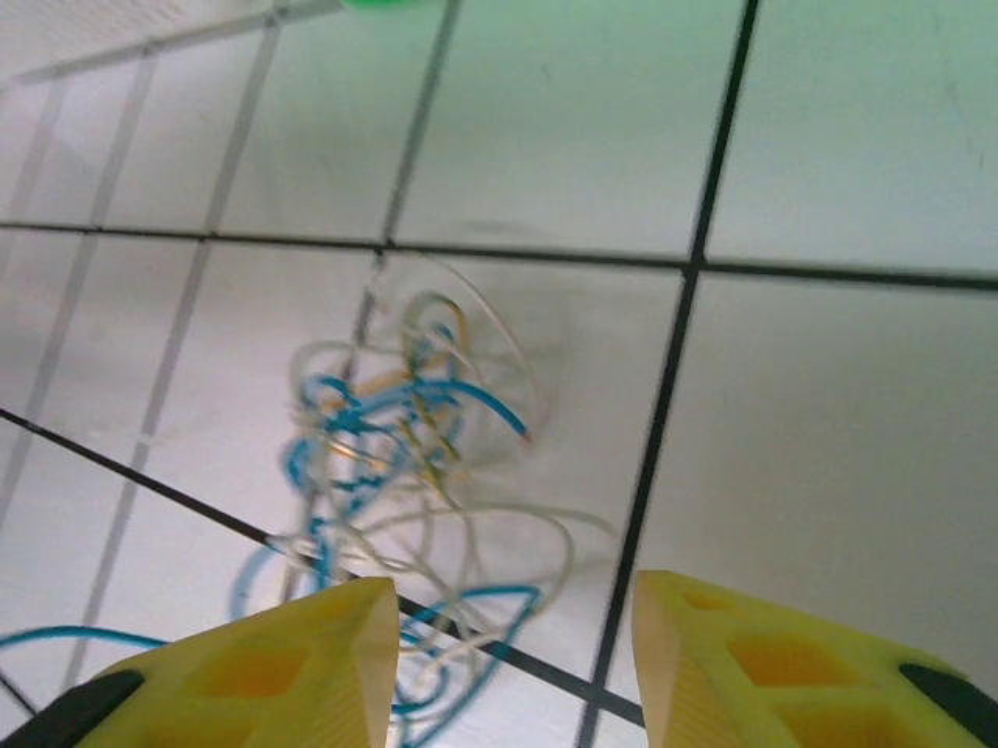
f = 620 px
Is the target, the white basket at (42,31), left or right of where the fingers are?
Left, I think.
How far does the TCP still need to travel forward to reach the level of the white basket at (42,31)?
About 0.284 m, forward only.
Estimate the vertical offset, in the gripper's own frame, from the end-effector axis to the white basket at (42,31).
The gripper should go 0.092 m up.
